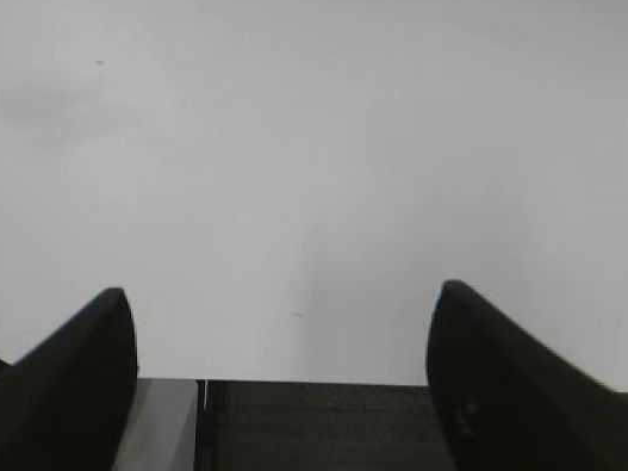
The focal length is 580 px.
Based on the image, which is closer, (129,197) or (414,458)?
(129,197)

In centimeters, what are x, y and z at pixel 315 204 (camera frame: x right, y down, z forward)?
(0.1, -1.6, 30.2)

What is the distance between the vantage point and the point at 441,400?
0.116m

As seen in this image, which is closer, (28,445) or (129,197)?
(28,445)

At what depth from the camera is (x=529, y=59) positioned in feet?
0.980

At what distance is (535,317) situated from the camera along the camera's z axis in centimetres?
31.3

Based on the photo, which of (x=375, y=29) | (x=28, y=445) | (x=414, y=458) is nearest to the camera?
(x=28, y=445)

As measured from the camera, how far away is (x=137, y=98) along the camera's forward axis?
0.291 m

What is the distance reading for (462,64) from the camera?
29.8 centimetres

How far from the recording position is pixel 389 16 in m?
0.293

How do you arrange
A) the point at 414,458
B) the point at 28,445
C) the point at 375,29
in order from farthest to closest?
the point at 414,458
the point at 375,29
the point at 28,445

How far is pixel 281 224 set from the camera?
0.302m

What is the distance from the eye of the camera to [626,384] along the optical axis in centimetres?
31.7

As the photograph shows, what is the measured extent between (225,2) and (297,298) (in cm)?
15.4

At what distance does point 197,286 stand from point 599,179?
215mm

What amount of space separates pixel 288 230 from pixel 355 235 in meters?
0.035

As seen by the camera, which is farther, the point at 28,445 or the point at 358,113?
the point at 358,113

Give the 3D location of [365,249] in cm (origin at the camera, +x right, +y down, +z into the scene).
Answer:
(2.7, 0.7, 30.5)

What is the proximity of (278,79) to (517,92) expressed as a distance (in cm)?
12.2

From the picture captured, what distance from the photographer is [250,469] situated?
1025mm

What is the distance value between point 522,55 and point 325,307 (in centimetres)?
16.3

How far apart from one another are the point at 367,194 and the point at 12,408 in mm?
240

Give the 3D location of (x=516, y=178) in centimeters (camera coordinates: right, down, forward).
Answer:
(10.4, -3.0, 30.5)
